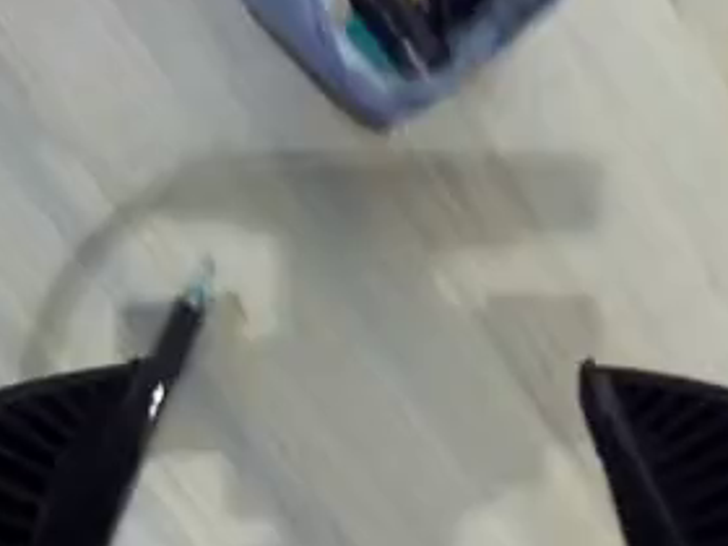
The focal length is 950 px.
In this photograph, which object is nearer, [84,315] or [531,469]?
[84,315]

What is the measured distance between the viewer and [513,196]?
1.248 feet

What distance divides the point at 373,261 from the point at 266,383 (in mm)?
65

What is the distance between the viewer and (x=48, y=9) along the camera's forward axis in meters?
0.354

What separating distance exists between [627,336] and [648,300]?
0.017m

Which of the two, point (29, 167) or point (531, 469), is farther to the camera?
point (531, 469)

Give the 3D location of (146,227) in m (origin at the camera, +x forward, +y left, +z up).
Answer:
(0.368, 0.084, 0.017)

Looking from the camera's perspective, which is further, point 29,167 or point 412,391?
point 412,391

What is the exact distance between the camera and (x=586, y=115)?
0.379 metres

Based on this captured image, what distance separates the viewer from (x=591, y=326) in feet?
1.282

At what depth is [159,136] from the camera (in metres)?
0.364

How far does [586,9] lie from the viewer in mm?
373

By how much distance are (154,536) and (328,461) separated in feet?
0.255

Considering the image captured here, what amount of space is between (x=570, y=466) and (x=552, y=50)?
0.171 meters

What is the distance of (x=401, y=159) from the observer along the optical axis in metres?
0.374

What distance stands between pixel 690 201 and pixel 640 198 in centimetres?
2.1

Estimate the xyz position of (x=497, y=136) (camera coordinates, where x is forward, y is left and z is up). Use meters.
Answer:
(0.376, -0.053, 0.054)

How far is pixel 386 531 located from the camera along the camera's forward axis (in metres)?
0.395

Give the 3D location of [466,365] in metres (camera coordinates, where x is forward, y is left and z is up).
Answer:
(0.388, -0.042, -0.038)

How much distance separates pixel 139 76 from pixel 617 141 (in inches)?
7.41

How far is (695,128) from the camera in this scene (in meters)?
0.384
